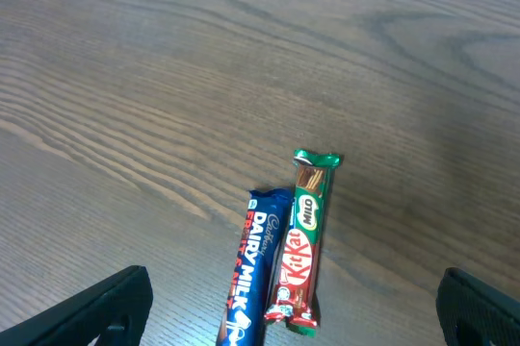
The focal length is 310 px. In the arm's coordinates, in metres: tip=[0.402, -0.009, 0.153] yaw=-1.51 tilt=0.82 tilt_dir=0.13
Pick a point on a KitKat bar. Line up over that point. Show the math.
KitKat bar: at (290, 308)
Where the gripper would land: (302, 288)
Offset right in the image ≈ -0.009 m
Offset up in the image ≈ -0.013 m
Image right, in the arm's axes = (cos(yaw), sin(yaw)) = (cos(-1.51), sin(-1.51)) = (0.061, -0.998)
Image up, in the arm's axes = (-sin(yaw), cos(yaw)) = (0.998, 0.061)
Move = offset right × image right + offset up × image up = -0.009 × (0.061, -0.998) + (-0.013) × (0.998, 0.061) = (-0.014, 0.008) m
Goal = tip + move = (0.402, -0.009) + (-0.014, 0.008) = (0.388, -0.001) m
Distance to move = √((-0.014)² + 0.008²) = 0.016 m
Lined up before moving (within 0.02 m)? 0.016 < 0.02, so yes
